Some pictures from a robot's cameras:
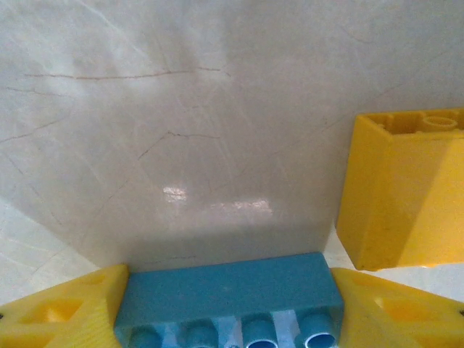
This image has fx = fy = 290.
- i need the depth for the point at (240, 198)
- approximately 8.0 centimetres
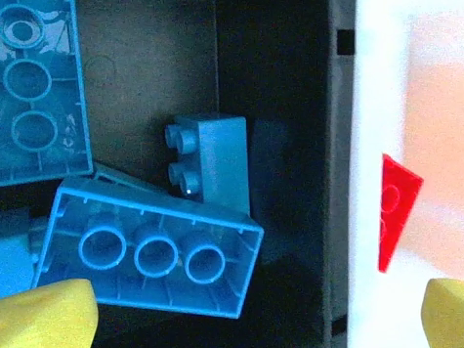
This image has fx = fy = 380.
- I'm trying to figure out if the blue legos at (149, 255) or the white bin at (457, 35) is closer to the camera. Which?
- the blue legos
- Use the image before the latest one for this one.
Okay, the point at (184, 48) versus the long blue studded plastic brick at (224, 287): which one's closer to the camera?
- the point at (184, 48)
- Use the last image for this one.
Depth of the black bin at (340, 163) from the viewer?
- approximately 11.4 centimetres
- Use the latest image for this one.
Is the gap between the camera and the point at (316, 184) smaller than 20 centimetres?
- yes
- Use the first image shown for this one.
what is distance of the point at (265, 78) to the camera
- approximately 6.4 centimetres
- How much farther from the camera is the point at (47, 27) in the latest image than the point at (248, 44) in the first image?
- 6.1 centimetres
